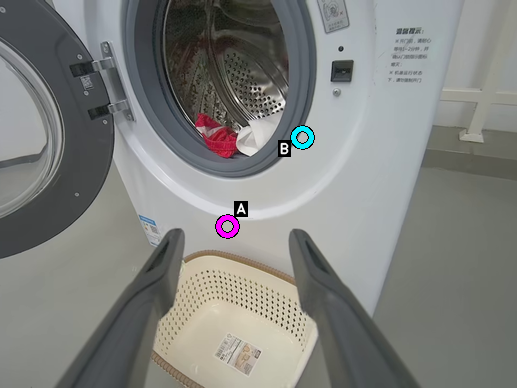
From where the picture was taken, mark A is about fifty-three centimetres away.
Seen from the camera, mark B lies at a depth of thirty-eight centimetres.
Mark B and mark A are twenty-four centimetres apart.
